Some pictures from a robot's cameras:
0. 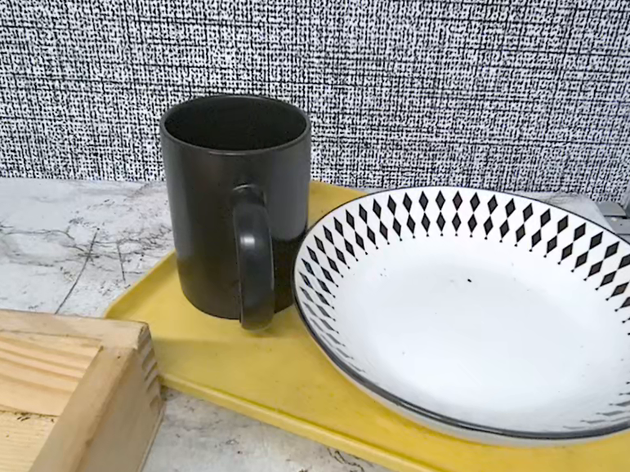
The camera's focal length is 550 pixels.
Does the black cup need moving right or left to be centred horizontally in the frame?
right

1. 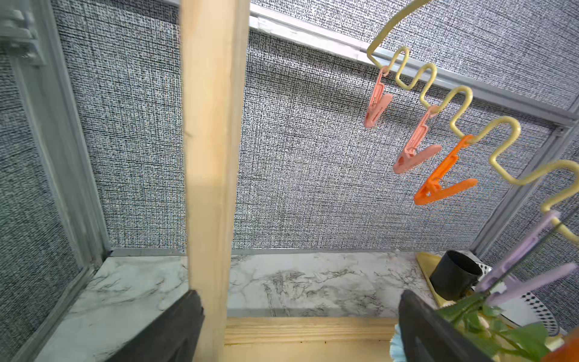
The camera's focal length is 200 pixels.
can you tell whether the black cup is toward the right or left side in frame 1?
right

